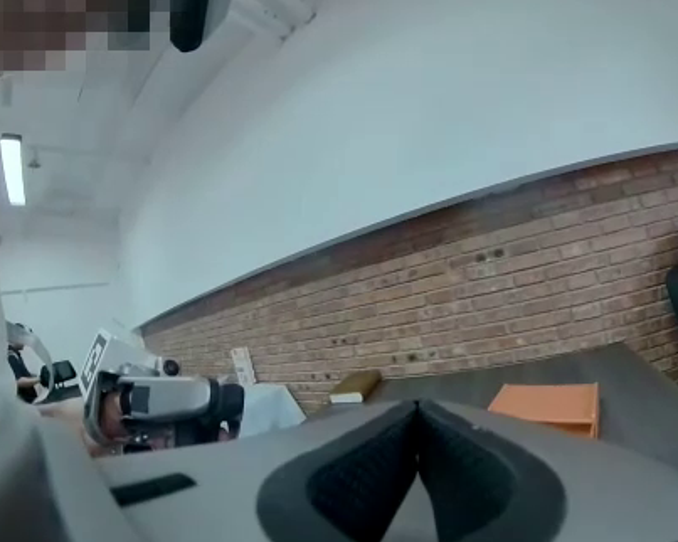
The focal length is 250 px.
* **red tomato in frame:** No.
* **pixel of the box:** (547, 406)
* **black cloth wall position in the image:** No black cloth wall in view.
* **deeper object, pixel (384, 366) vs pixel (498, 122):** Pixel (384, 366).
